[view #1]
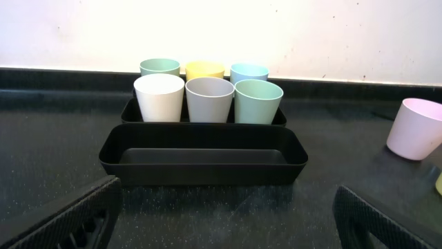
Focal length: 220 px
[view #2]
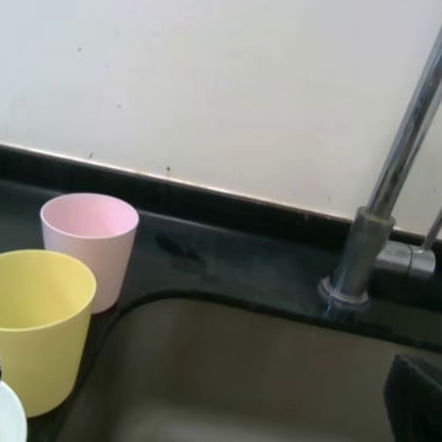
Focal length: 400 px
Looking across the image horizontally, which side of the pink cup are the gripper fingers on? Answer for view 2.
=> Right
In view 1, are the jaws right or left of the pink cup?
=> Left
